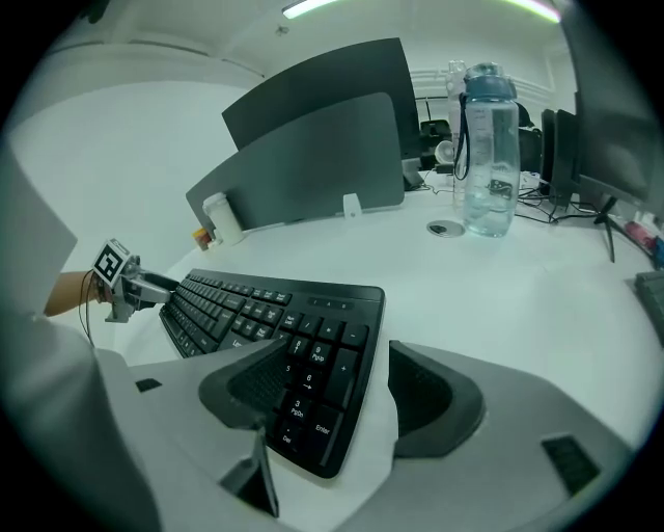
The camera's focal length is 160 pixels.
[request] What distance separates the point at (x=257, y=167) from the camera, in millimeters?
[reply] The camera is 357mm from the point at (x=257, y=167).
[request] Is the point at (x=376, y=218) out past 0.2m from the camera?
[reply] yep
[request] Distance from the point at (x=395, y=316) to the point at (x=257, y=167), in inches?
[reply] 18in or so.
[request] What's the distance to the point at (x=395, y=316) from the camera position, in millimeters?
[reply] Looks like 147mm.
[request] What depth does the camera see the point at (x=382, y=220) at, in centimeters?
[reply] I'd say 32cm.
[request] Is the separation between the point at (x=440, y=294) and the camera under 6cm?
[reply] nope
